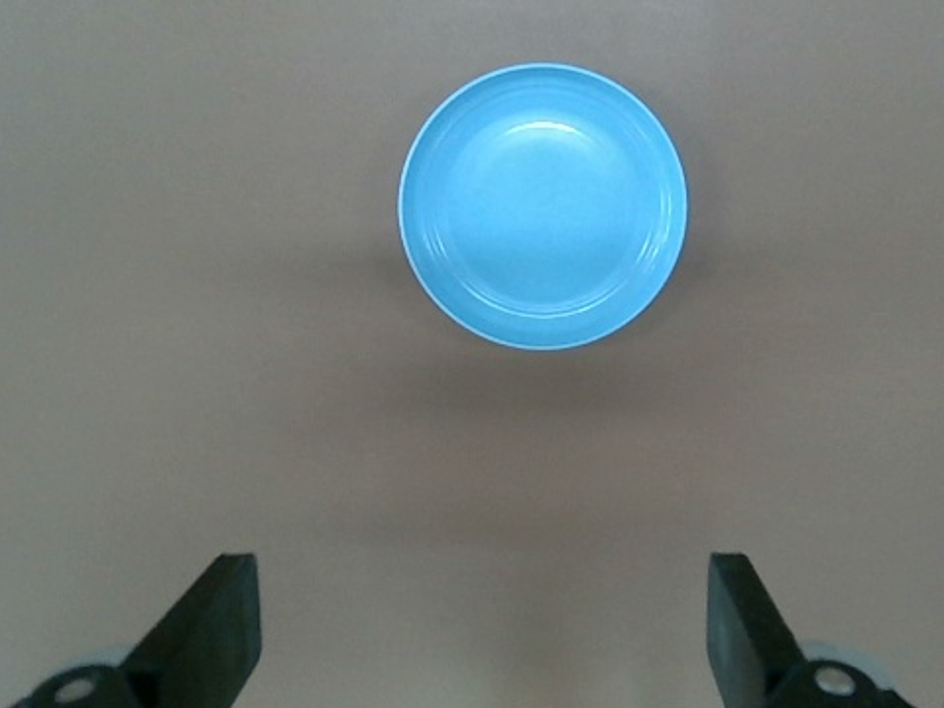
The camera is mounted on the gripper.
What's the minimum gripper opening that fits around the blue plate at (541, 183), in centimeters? 19.4 cm
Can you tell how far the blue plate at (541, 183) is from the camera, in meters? 0.535 m
